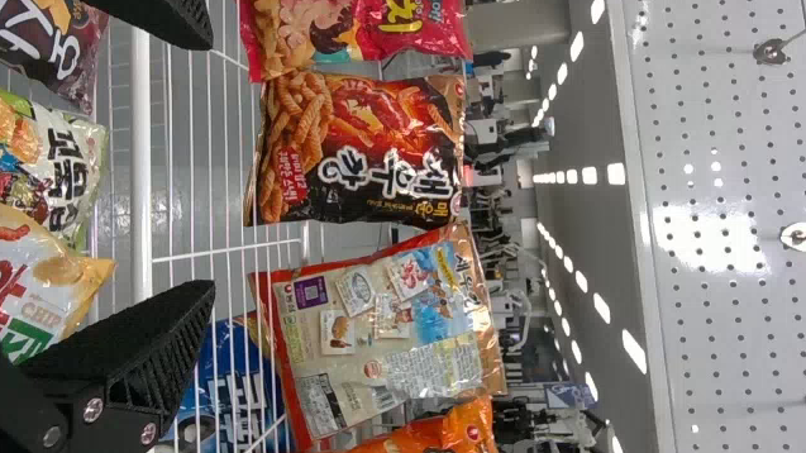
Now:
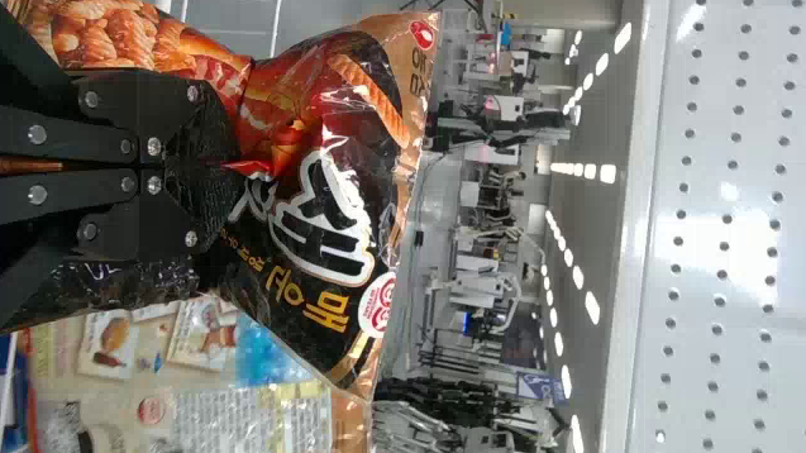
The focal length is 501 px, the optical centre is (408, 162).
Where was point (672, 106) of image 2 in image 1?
[645, 123]
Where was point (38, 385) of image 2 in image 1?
[298, 368]
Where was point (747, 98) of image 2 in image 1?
[687, 110]
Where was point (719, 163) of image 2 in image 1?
[680, 152]
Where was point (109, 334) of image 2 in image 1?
[336, 328]
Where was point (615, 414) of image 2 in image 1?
[653, 315]
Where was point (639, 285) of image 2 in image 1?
[649, 234]
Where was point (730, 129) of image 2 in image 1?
[682, 130]
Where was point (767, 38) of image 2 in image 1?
[690, 74]
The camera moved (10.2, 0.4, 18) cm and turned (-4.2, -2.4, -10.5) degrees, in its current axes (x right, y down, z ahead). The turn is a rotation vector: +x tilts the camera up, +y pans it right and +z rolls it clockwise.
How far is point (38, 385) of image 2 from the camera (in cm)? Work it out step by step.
Same point in image 1: (298, 368)
Lens distortion: small
Corrected for the turn = (298, 368) rotated by (4.2, 2.4, 10.5) degrees = (291, 304)
Shift in x = 291 − 38 = 253 px
Pixels from centre = 291 − 408 = -117 px
Depth = (focal length × move right − pixels from centre × move ahead) / shift = (501 × 10.2 − (-117) × 18) / 253 = (5110.2 − (-2106)) / 253 = 7216.2 / 253 = 28.5 cm
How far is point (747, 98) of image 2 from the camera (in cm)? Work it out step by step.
Same point in image 1: (687, 110)
Lens distortion: small
Corrected for the turn = (687, 110) rotated by (4.2, 2.4, 10.5) degrees = (725, 127)
Shift in y = 127 − 98 = 29 px
Pixels from centre = 127 − 162 = -35 px
Depth = (focal length × move down − pixels from centre × move ahead) / shift = (501 × 0.4 − (-35) × 18) / 29 = (200.4 − (-630)) / 29 = 830.4 / 29 = 28.6 cm
